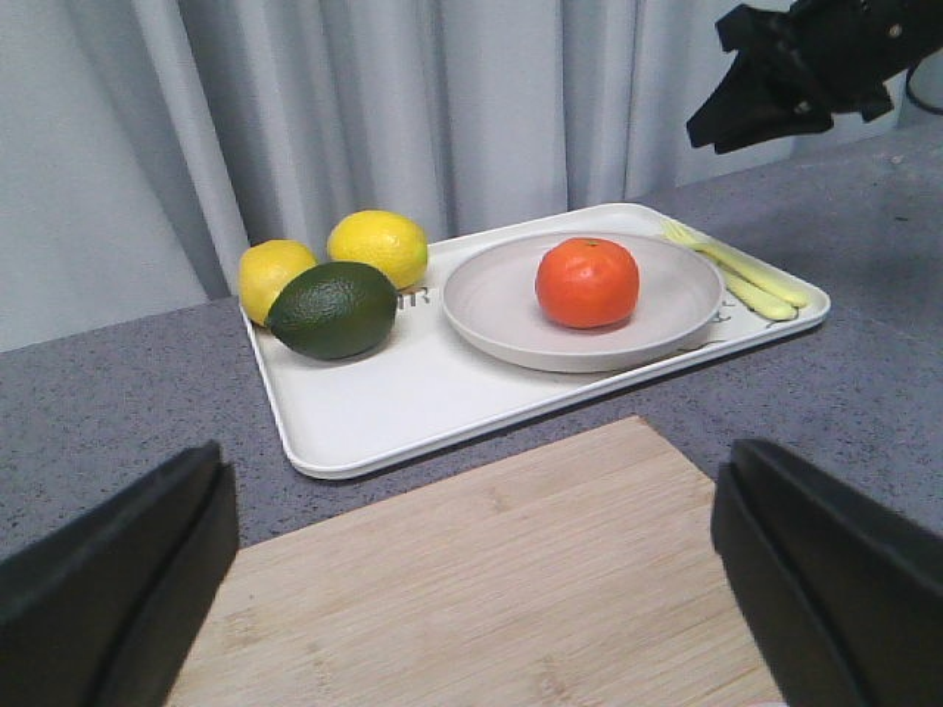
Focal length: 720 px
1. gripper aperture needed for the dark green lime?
Looks like 81 millimetres.
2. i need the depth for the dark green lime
The dark green lime sits about 461 millimetres away.
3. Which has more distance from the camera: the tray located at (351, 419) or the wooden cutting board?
Farther: the tray
